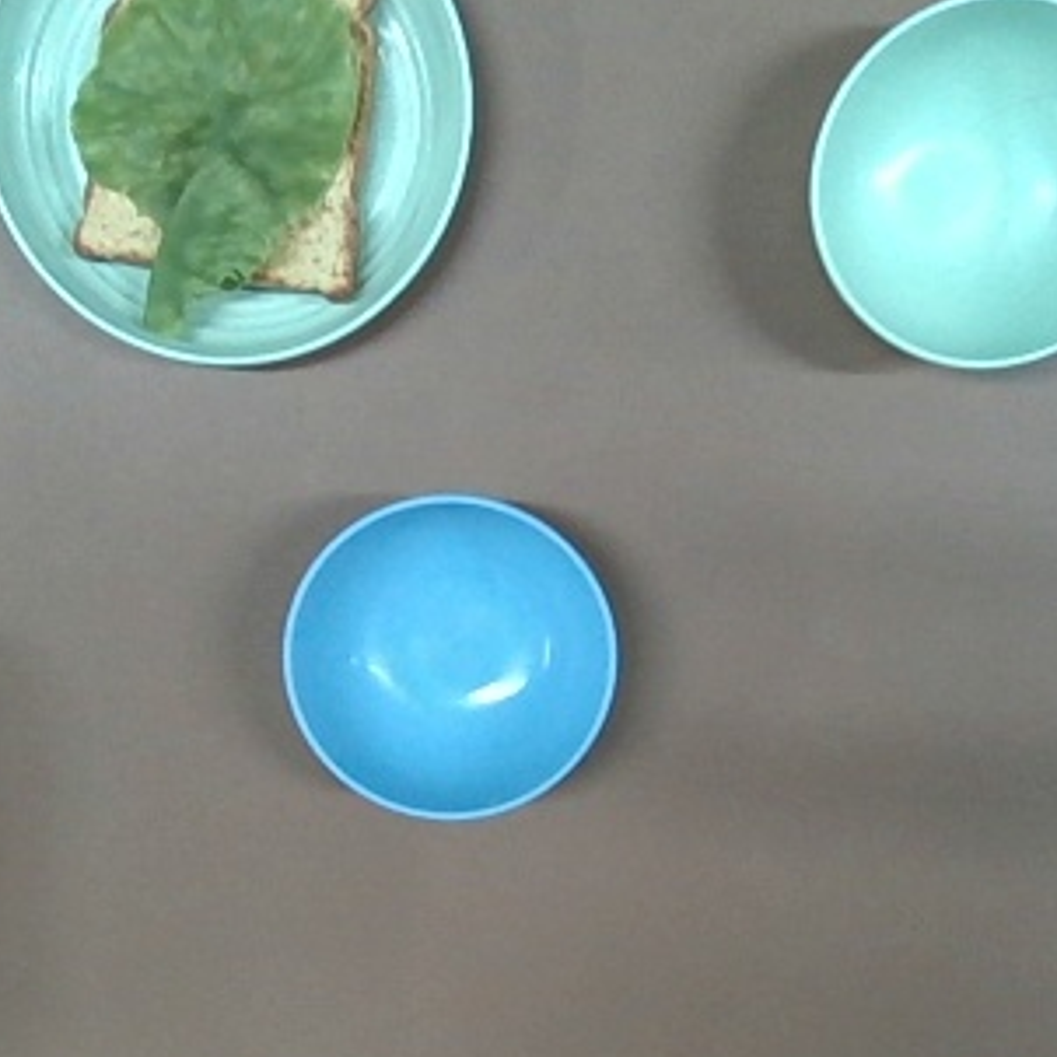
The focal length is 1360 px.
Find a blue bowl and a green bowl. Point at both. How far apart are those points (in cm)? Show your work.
Blue bowl: pixel (453, 638), depth ≈ 59.6 cm
Green bowl: pixel (995, 155), depth ≈ 53.8 cm
Difference in the image plane ≈ 28.9 cm
Depth difference = 59.6 - 53.8 = 5.8 cm
Distance = sqrt(difference in the image plane^2 + depth difference^2) = sqrt(28.9^2 + 5.8^2) = 29.5 cm
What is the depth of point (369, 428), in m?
0.587
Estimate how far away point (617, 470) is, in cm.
58.6
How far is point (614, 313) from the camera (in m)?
0.571
